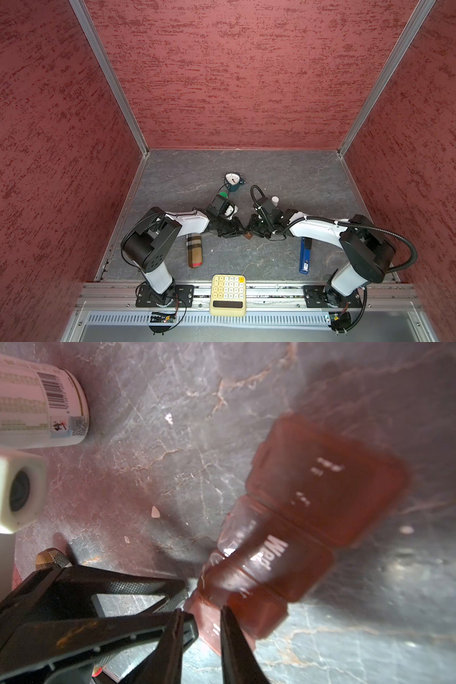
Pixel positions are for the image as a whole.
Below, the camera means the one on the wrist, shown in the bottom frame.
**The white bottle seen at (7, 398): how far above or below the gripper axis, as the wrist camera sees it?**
On the wrist cam picture, the white bottle seen at (7, 398) is away from where the fingers aim, vertically, by 3.6 inches up.

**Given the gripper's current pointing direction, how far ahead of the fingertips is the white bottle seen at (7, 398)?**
Along the tool axis, the white bottle seen at (7, 398) sits beyond the tool tip by 2.6 inches.

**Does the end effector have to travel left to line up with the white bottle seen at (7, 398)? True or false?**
True

